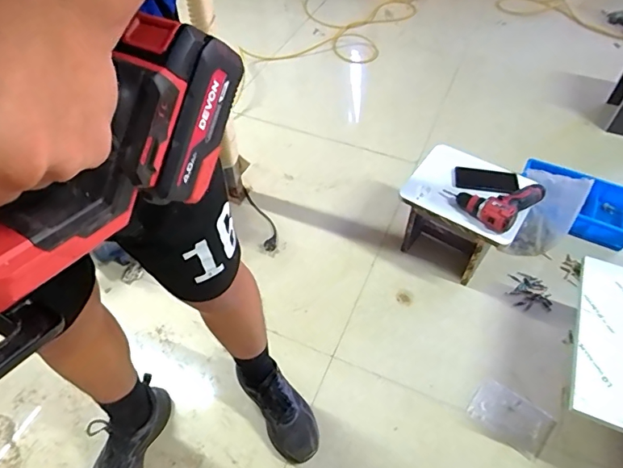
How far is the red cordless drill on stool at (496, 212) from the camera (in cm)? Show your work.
Opposite edges: (455, 202), (545, 193)
Real span parallel to the image plane ≈ 23.5 cm
Apparent span = √((545 - 455)² + (202 - 193)²) = 90 px
Focal length ≈ 460 px
Distance from the camera = focal length × real span / apparent span = 460 × 23.5 / 90 = 120.1 cm
